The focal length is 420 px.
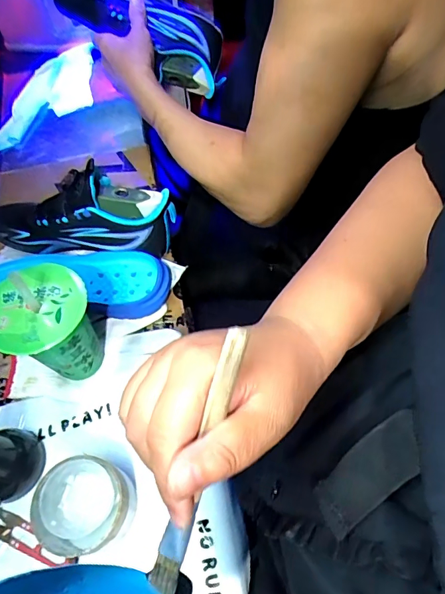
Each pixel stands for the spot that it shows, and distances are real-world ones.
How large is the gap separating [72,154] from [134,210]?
10.26 inches

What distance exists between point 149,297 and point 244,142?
214 mm

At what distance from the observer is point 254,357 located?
0.715 feet

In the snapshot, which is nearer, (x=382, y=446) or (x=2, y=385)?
(x=382, y=446)

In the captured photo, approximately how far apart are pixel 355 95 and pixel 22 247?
45.0 centimetres

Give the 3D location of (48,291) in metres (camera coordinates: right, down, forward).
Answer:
(-0.165, -0.006, 0.401)

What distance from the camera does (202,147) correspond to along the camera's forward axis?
0.509 meters

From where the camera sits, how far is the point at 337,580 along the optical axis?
246mm

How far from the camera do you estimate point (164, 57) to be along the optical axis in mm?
611

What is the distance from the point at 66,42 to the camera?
0.854m

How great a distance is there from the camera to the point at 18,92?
2.526 feet

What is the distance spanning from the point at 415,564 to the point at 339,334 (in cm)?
12.2

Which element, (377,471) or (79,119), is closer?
(377,471)

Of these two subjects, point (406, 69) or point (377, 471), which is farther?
point (406, 69)

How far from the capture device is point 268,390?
0.213 m

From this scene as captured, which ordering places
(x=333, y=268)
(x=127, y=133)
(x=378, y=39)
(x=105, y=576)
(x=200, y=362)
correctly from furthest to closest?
1. (x=127, y=133)
2. (x=378, y=39)
3. (x=333, y=268)
4. (x=105, y=576)
5. (x=200, y=362)

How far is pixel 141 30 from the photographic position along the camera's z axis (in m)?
0.573

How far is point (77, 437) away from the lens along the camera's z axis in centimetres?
46.3

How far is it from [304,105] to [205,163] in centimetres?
13.0

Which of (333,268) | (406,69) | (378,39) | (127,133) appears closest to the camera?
(333,268)

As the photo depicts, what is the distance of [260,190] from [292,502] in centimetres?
33.3

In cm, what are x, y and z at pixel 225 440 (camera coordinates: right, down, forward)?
(0.1, 6.5, 19.3)

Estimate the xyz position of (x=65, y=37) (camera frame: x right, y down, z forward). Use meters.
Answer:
(-0.312, -0.517, 0.841)
